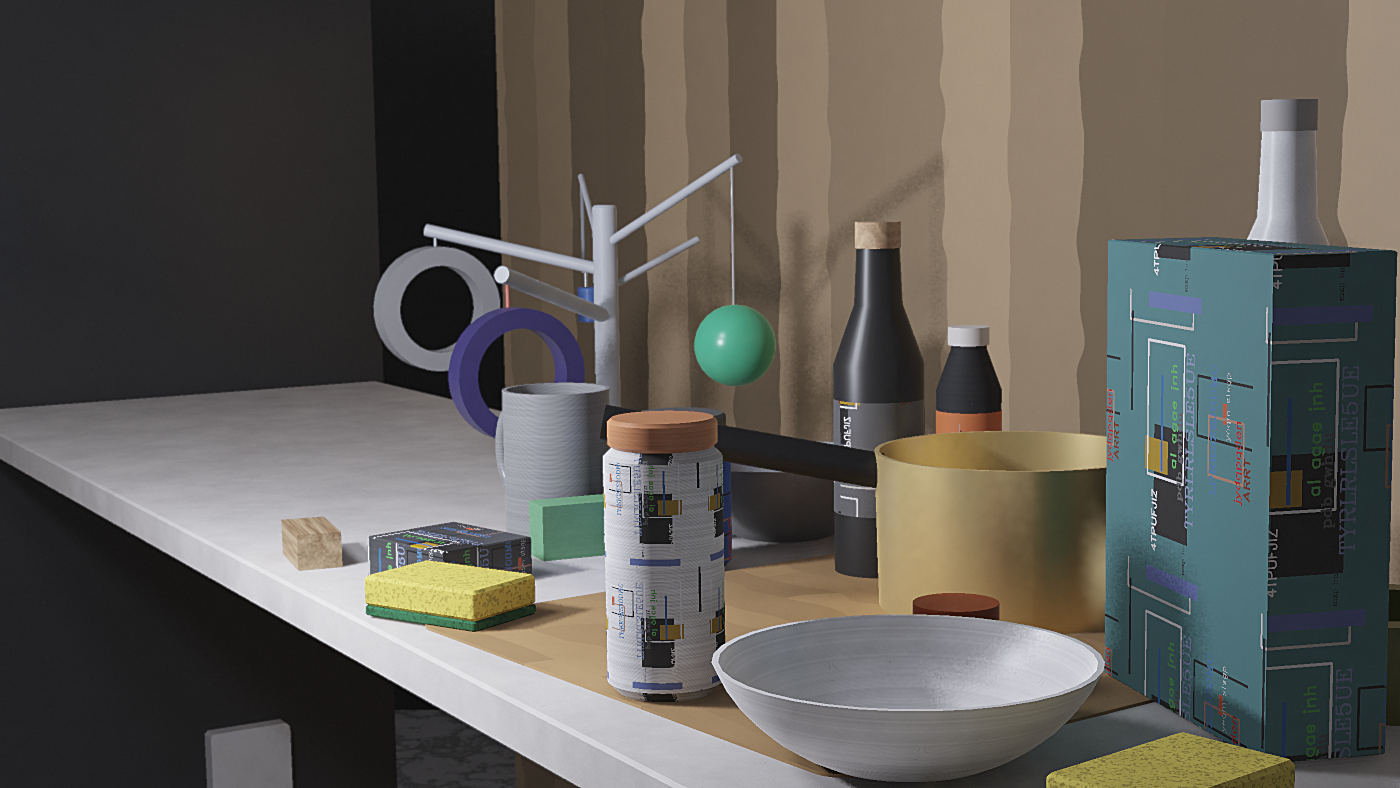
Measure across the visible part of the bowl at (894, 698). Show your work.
True span ~ 15.4 cm
Opposite edges: (732, 698), (1086, 698)
Span in the image = 1086 - 732 = 354 px
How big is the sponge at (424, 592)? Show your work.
True span ~ 10.5 cm
Opposite edges: (364, 584), (535, 607)
Span in the image = sqrt((535 - 364)**2 + (607 - 584)**2) = 173 px
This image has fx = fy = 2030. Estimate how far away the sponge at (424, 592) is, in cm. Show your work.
Distance from the camera = focal length * true span / span in the image = 2030 * 10.5 / 173 = 123.2 cm
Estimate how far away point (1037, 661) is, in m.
0.97
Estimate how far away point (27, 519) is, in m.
2.36
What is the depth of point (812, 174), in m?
2.02
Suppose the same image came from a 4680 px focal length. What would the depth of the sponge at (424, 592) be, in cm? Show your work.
Distance from the camera = focal length * true span / span in the image = 4680 * 10.5 / 173 = 284.0 cm
